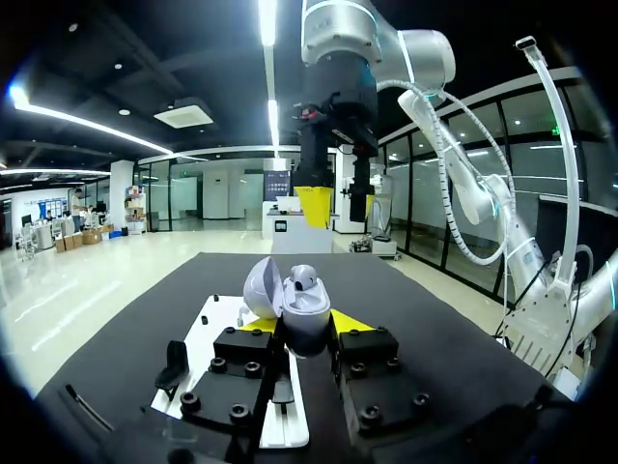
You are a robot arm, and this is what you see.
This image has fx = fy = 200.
[INFO] the open lavender earbud case at [290, 302] camera range: 0.11 m.
[INFO] the point at [427, 280] vs the point at [327, 130] nearer: The point at [327, 130].
[INFO] the point at [370, 82] depth estimate: 0.16 m.
